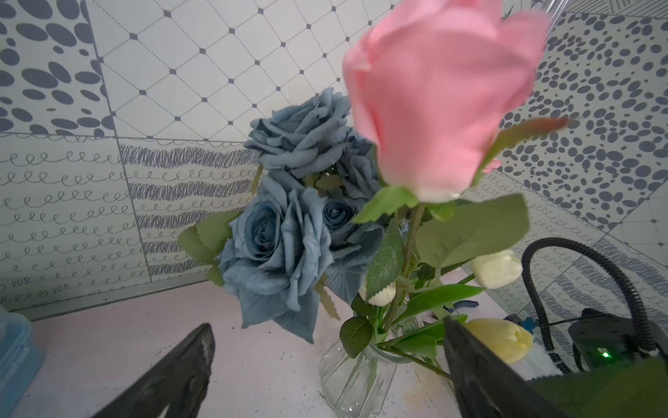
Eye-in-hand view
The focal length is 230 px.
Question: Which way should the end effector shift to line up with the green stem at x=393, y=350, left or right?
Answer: right

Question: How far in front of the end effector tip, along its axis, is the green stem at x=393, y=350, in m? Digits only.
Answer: 0.103

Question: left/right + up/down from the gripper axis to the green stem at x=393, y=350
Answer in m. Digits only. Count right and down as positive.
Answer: (0.072, 0.169)

